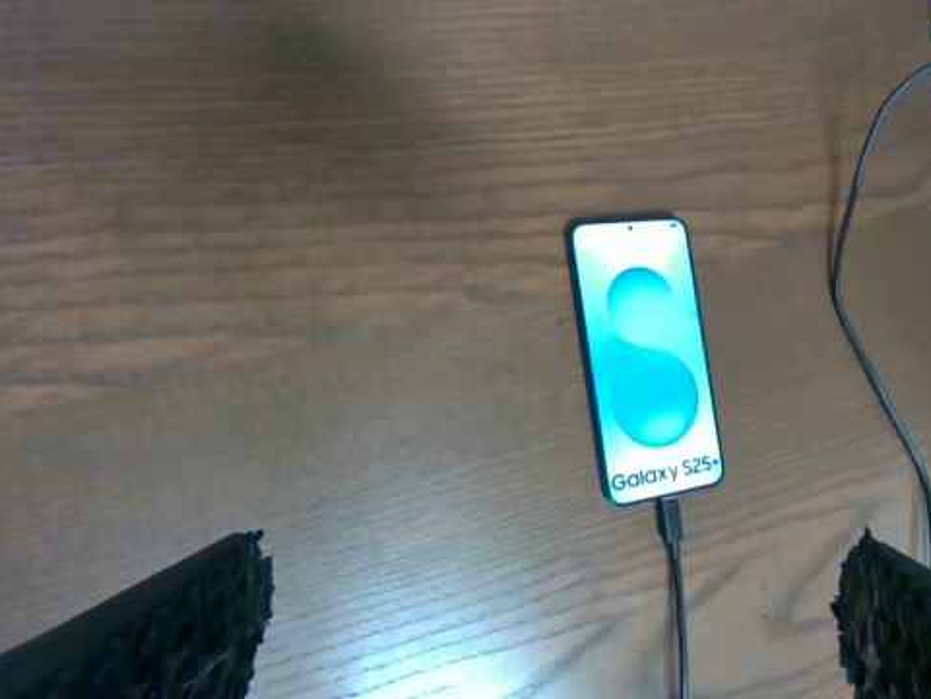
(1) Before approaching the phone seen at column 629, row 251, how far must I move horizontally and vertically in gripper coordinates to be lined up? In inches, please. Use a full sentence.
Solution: Aligning the claw with the phone seen at column 629, row 251 in the gripper's own frame takes 1.6 inches right and 1.4 inches down.
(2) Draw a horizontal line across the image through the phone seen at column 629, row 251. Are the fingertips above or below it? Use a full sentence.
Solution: In the image, the fingertips are below the phone seen at column 629, row 251.
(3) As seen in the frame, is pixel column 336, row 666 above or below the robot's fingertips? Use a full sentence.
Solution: In the frame, pixel column 336, row 666 is below the robot's fingertips.
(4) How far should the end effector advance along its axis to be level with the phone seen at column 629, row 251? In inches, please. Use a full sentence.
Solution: Depth-wise, along the approach, the phone seen at column 629, row 251 lies in front of the fingers by 10.9 inches.
